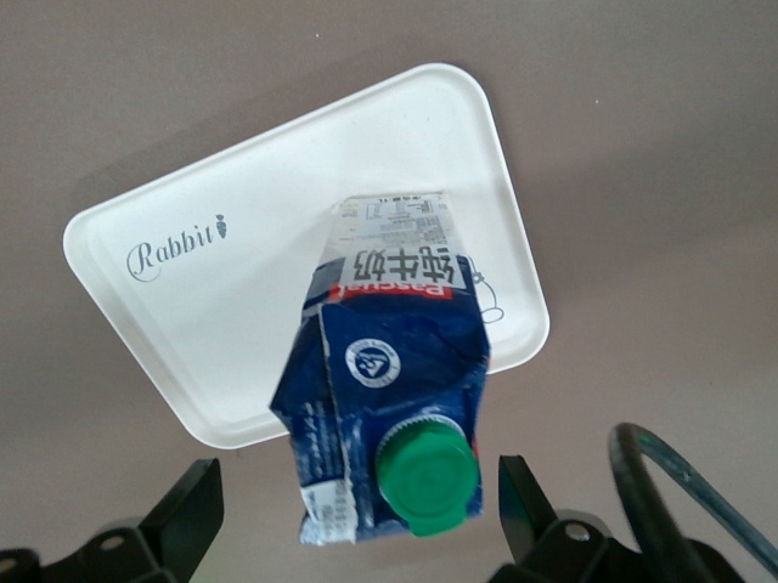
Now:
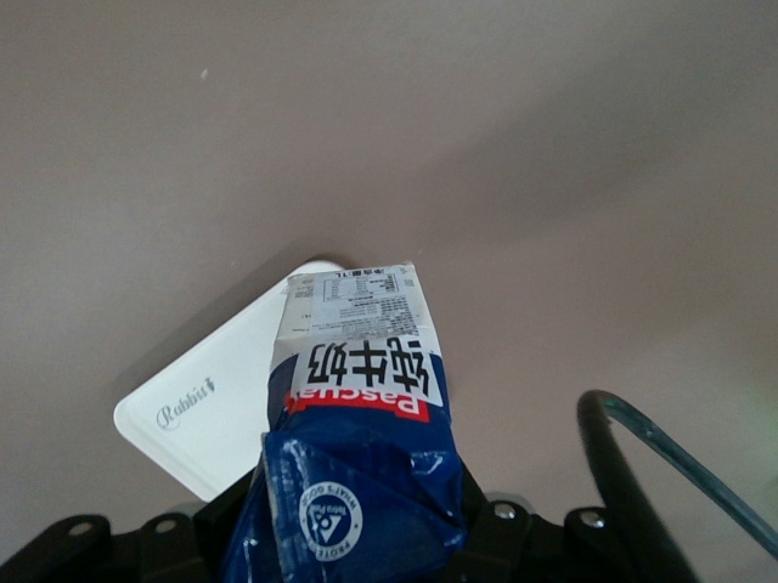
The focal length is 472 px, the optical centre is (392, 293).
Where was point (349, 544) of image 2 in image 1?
moved
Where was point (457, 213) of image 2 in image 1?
[674, 53]
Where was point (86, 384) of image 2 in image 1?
[35, 175]
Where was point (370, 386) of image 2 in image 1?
moved
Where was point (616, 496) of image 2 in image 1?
on the gripper
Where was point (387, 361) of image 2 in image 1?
moved
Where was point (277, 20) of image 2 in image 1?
out of view
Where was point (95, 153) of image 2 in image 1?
out of view
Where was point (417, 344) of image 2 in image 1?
moved
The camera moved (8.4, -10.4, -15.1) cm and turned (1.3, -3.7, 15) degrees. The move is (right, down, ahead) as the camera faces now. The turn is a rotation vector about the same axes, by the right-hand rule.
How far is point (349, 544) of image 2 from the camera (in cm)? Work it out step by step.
In image 1: it moved, so can't triangulate
Depth by eye ≈ 9.4 cm
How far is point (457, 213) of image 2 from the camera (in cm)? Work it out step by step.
In image 1: (674, 53)
Lens distortion: small
Without the rotation = (674, 53) rotated by (-1.3, 3.7, -15) degrees = (639, -12)
Shift in y = -12 − 213 = -225 px
Pixels from centre = -12 − 293 = -305 px
Depth = (focal length × move down − pixels from centre × move ahead) / shift = (472 × (-10.4) − (-305) × (-15.1)) / (-225) = (-4908.8 − 4605.5) / (-225) = -9514.3 / (-225) = 42.3 cm
